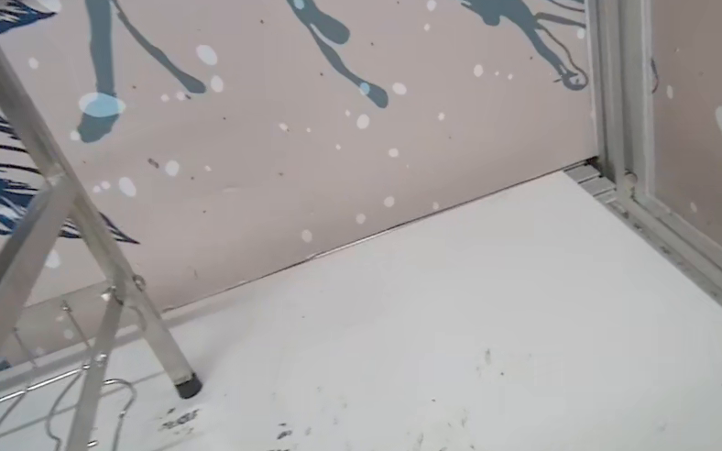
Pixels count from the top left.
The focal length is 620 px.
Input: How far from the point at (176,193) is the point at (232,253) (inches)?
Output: 2.5in.
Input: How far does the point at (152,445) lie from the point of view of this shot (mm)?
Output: 391mm.
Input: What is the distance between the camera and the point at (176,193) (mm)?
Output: 549mm.
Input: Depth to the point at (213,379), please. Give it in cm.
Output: 43.1cm.
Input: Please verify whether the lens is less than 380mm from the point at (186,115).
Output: Nope.
